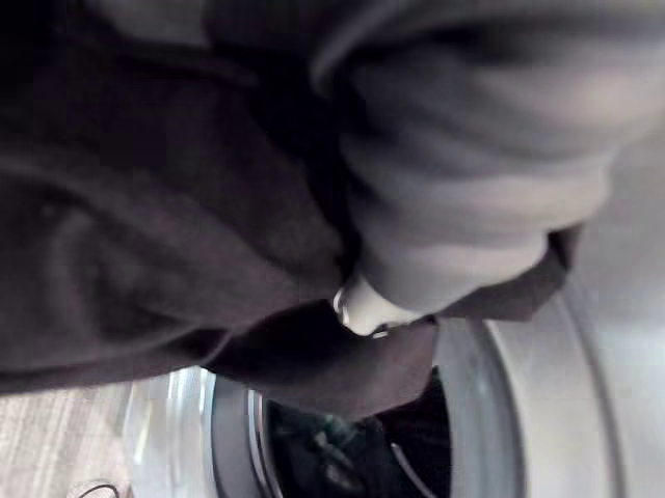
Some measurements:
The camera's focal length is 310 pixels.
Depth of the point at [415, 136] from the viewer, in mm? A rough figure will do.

59 millimetres

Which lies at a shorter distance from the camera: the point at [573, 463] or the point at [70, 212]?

the point at [70, 212]

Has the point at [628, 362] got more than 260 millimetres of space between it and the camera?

no

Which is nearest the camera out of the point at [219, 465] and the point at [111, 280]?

the point at [111, 280]

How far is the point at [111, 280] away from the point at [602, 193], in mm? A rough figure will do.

116 millimetres

